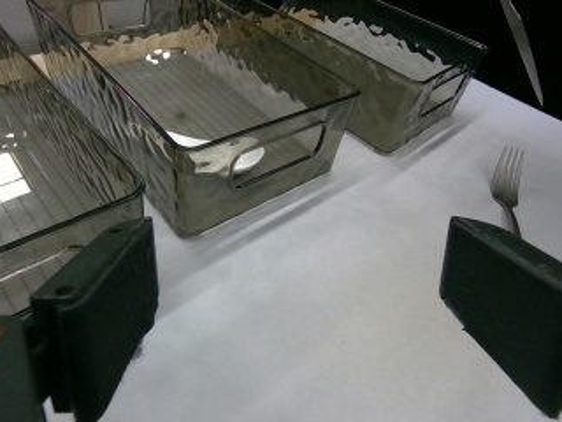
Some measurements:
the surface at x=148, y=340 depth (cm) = 20.1
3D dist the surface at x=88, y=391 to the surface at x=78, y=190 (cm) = 22.9
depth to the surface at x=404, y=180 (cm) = 34.2
